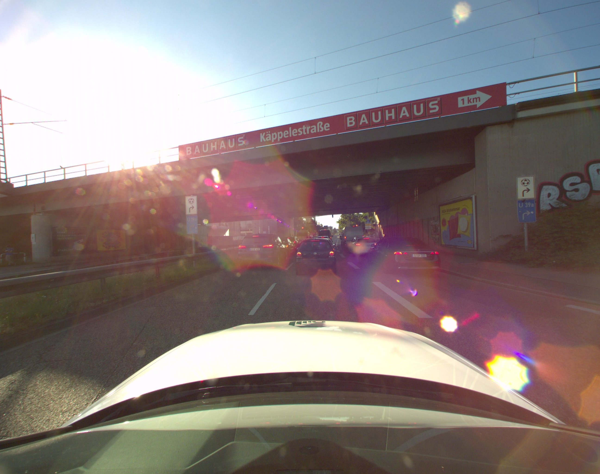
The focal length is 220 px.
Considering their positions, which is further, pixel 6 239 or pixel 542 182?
pixel 6 239

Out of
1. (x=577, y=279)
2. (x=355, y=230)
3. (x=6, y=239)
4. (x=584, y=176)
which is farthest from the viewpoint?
(x=6, y=239)

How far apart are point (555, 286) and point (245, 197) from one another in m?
18.3

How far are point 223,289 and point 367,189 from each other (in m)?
14.7

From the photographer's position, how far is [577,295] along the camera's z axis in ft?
16.9

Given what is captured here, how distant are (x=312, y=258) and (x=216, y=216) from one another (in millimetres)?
28941

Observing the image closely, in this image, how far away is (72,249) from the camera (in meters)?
23.4

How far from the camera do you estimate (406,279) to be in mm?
7746

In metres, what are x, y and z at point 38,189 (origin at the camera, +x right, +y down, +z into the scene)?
(-22.28, -3.86, 18.85)

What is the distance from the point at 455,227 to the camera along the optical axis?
42.9 feet

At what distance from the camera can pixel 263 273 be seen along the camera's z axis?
9512 millimetres

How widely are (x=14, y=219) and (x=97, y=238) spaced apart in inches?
422

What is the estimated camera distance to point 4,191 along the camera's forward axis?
1919 centimetres

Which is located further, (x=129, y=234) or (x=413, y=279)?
(x=129, y=234)

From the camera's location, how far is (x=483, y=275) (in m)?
7.62

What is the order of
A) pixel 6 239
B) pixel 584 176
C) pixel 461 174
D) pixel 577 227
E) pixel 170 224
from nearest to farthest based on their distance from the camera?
pixel 577 227 → pixel 584 176 → pixel 461 174 → pixel 170 224 → pixel 6 239

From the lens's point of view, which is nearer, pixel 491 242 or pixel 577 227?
pixel 577 227

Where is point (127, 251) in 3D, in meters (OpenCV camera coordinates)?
(-23.46, 2.10, 29.80)

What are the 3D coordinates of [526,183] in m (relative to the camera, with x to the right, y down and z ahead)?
(8.84, -2.06, 8.94)

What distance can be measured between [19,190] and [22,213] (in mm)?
5444

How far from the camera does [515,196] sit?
362 inches

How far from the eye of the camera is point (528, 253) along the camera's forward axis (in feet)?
27.3

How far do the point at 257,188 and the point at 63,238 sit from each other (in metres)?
22.2
